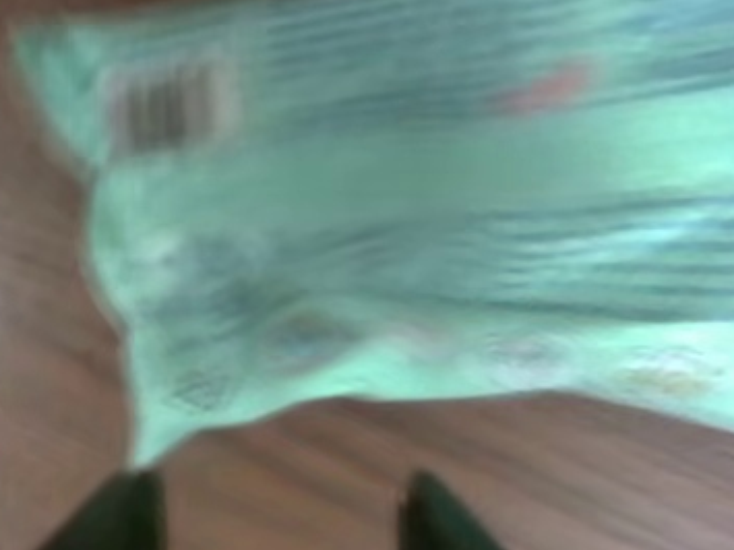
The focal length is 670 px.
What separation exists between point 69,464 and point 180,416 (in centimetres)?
3.3

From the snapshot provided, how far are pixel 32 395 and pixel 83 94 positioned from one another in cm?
7.2

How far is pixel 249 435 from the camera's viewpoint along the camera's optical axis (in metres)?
0.14

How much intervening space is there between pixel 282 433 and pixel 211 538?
3.3cm

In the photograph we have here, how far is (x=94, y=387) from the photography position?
0.482ft

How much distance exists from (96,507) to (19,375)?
8.8cm

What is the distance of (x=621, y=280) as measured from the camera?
0.356ft

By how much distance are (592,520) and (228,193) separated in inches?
3.76

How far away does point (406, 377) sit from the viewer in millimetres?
122

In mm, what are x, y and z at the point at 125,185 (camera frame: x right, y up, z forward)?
(-44, 16, 118)

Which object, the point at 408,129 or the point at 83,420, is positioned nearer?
the point at 408,129

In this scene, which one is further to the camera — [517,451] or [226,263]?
[517,451]

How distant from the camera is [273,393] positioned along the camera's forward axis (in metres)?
0.14

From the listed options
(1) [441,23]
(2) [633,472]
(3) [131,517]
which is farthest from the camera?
(2) [633,472]

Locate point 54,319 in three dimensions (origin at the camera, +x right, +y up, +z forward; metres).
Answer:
(-0.071, -0.010, 0.145)

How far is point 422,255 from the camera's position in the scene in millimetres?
111

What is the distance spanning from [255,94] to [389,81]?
2.2cm

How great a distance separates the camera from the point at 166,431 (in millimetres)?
147

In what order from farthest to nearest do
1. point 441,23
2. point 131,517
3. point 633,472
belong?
point 633,472 → point 441,23 → point 131,517

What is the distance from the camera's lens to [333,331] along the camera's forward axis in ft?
0.39

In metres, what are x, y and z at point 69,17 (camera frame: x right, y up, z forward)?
(-0.062, 0.054, 0.130)

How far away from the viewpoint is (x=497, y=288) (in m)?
0.11

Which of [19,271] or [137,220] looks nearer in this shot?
[137,220]
